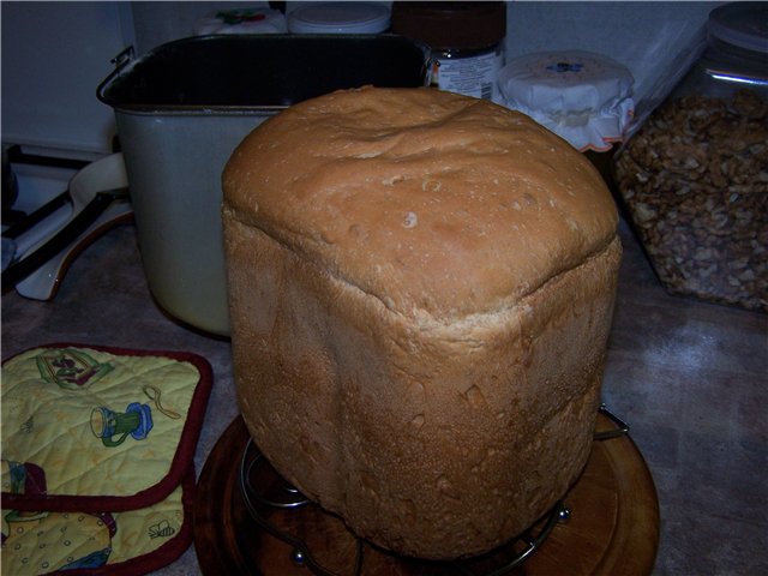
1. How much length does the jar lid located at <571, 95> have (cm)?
Approximately 8.7 cm.
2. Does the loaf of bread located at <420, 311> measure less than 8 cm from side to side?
no
